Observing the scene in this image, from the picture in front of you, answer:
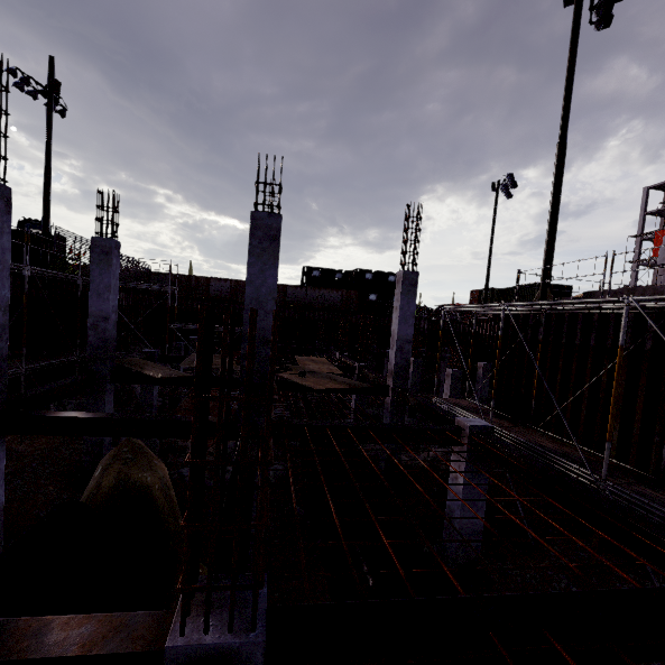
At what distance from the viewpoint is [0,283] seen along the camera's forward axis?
6.50m

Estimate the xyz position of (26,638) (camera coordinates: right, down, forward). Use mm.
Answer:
(-1965, 1965, 2216)

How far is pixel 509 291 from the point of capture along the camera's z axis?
2854 centimetres

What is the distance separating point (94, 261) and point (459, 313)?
47.8m

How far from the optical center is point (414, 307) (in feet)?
42.1

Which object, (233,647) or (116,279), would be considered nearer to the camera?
(233,647)

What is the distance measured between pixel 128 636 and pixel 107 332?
1067cm

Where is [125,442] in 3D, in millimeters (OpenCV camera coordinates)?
(-5197, 2755, 8823)

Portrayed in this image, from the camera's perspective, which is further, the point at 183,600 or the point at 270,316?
the point at 270,316

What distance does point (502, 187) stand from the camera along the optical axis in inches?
1143

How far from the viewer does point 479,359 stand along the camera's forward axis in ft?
95.7

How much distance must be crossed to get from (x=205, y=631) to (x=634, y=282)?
74.9m

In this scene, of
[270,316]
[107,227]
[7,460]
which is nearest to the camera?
[270,316]

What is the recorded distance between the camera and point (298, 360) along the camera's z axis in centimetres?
1802

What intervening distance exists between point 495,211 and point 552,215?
18900 millimetres

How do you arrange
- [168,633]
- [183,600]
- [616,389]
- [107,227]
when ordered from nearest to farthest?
[183,600]
[168,633]
[616,389]
[107,227]

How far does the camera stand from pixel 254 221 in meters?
6.90

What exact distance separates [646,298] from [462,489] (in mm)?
5371

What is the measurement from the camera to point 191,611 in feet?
7.76

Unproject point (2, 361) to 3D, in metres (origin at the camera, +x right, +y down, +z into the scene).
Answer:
(-6.23, 0.55, 6.66)

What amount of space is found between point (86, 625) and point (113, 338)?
35.4 ft

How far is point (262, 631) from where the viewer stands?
2265mm

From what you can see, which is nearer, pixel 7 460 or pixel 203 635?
pixel 203 635
